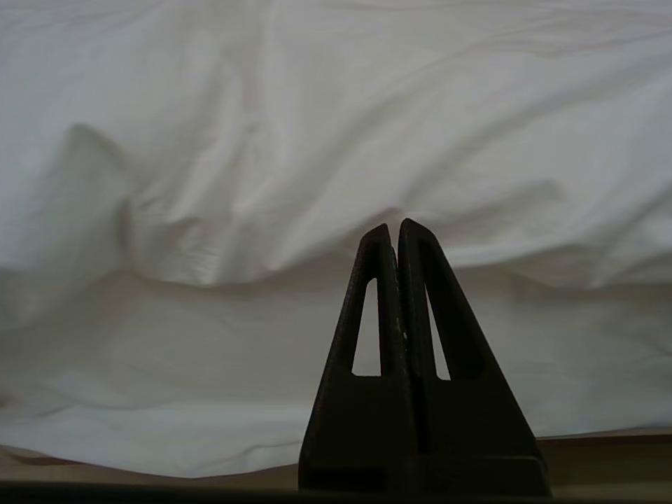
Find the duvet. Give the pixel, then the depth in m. [326, 104], 0.30 metres
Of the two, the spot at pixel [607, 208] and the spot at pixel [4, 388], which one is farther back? the spot at pixel [4, 388]
